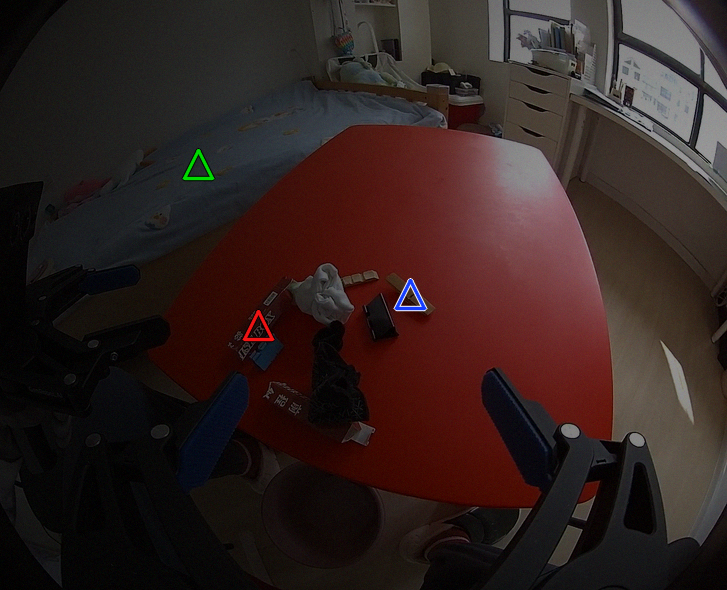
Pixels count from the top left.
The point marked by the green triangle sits 85.4 centimetres from the camera.
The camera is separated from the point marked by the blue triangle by 27.4 centimetres.
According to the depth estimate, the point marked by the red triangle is 25.6 centimetres from the camera.
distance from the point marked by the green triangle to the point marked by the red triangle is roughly 95.4 centimetres
